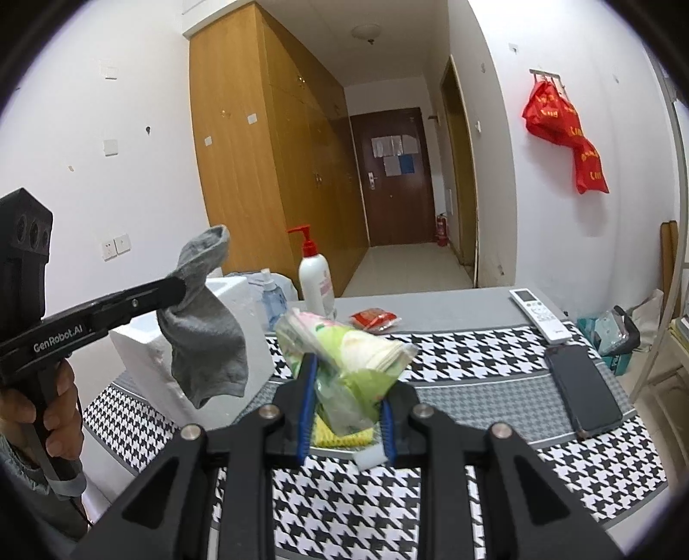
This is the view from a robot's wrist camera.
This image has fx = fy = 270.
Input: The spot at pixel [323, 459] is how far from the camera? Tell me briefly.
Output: The depth is 24 cm.
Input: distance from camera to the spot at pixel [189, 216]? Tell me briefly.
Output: Approximately 142 cm.
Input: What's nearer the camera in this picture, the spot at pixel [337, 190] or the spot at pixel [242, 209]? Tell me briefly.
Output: The spot at pixel [242, 209] is closest.
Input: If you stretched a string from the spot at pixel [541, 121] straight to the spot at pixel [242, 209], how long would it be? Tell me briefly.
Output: Roughly 173 cm in a straight line.
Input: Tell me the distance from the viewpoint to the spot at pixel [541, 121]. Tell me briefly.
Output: Around 75 cm.
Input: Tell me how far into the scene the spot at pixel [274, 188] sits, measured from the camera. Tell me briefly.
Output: Roughly 141 cm from the viewpoint.
